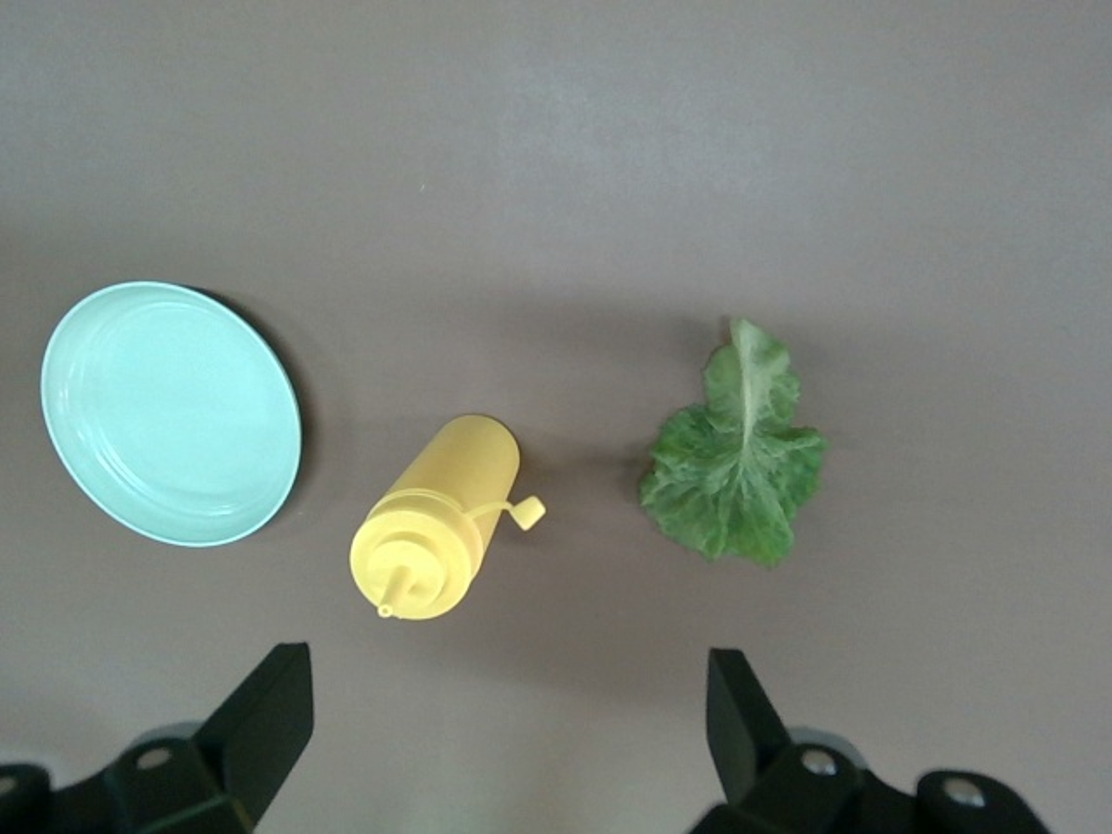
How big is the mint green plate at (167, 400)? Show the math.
Actual size ≈ 19.7 cm
Edge pixels: (70, 311), (271, 513)
Apparent size = √((271 − 70)² + (513 − 311)²) = 285 px
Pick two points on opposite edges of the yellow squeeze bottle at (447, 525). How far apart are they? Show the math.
Actual size ≈ 6.3 cm
Edge pixels: (399, 478), (482, 559)
Apparent size = √((482 − 399)² + (559 − 478)²) = 116 px
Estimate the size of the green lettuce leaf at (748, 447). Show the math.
Actual size ≈ 14.1 cm
Edge pixels: (692, 548), (791, 371)
Apparent size = √((791 − 692)² + (548 − 371)²) = 203 px
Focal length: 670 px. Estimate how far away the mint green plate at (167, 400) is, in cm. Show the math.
Depth = focal length × actual size / apparent size = 670 × 19.7 / 285 = 46.3 cm
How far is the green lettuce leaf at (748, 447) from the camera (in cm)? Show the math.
Depth = focal length × actual size / apparent size = 670 × 14.1 / 203 = 46.5 cm
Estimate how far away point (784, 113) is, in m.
0.398
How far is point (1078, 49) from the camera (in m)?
0.371
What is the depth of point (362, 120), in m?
0.429
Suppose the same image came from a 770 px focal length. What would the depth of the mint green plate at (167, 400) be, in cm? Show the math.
Depth = focal length × actual size / apparent size = 770 × 19.7 / 285 = 53.2 cm
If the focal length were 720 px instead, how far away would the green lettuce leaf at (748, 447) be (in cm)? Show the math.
Depth = focal length × actual size / apparent size = 720 × 14.1 / 203 = 50.0 cm
